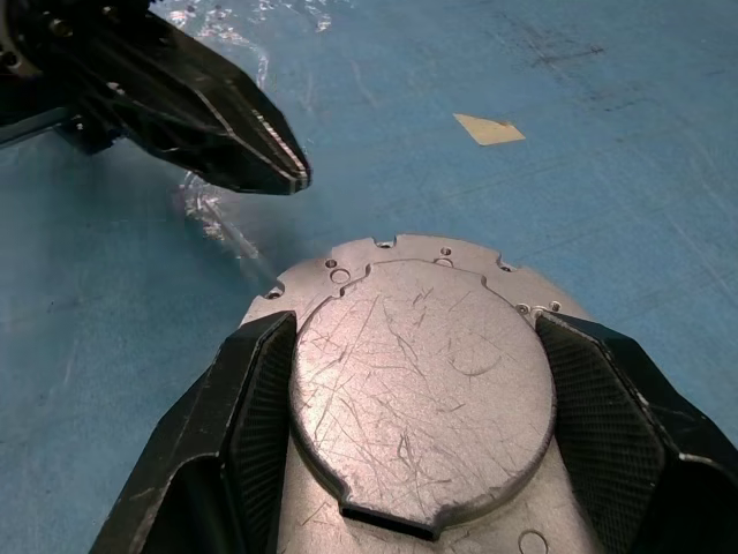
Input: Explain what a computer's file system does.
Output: It organizes how files are stored, named and found on a storage device.
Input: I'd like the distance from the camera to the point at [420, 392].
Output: About 0.09m.
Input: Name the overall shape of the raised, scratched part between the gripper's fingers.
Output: Roughly round
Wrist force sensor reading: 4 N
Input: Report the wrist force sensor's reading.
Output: 4 N
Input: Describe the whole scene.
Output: Two black, ridged gripper fingers sit on either side of a scratched metal piece with a rounded, notched plate behind it. Another black, pointed mechanical part reaches in from the upper left. The worn blue surface below has a small yellowish scrap and some clear, shiny plastic-like material on it.
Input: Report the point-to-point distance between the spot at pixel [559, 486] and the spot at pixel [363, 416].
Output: About 0.04m.
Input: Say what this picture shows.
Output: A gripper's two black fingers are on either side of a scratched, silvery metal part above a blue surface.
